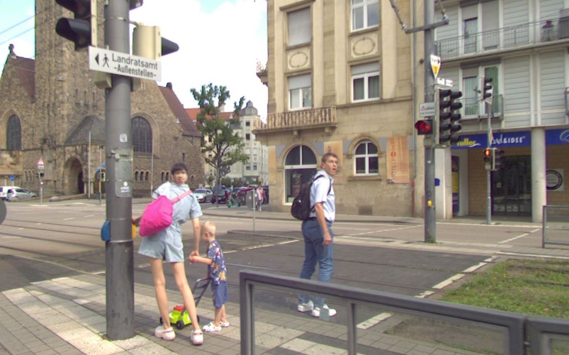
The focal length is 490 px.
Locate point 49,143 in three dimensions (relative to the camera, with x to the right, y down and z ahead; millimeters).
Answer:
(-31026, -4347, 60986)

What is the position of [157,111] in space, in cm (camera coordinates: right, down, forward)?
(-2019, -1015, 7495)

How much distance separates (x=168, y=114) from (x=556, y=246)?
70.9 m

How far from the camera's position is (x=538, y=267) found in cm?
885

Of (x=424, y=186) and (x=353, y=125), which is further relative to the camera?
(x=353, y=125)

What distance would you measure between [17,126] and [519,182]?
6408 cm

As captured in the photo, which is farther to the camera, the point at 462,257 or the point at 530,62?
the point at 530,62

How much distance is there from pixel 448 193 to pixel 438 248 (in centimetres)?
1279

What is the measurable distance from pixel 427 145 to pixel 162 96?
2343 inches

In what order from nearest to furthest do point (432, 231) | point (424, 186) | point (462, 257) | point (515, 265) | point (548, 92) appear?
1. point (515, 265)
2. point (462, 257)
3. point (432, 231)
4. point (548, 92)
5. point (424, 186)

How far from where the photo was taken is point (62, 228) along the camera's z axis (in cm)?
1614

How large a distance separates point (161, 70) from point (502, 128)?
2263cm

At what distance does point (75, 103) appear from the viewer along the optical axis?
60964mm

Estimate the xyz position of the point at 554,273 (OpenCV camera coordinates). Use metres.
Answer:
(4.22, 1.48, 8.22)

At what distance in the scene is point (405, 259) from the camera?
9.41m

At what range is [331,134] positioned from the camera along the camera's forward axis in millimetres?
26222

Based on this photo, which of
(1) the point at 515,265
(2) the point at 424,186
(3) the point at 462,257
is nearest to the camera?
(1) the point at 515,265

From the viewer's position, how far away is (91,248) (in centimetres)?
1101

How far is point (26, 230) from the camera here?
15.1 m

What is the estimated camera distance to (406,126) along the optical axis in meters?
24.1

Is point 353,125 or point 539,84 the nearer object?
point 539,84

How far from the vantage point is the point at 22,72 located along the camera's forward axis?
6640cm

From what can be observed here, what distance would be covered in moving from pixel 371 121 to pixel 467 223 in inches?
266
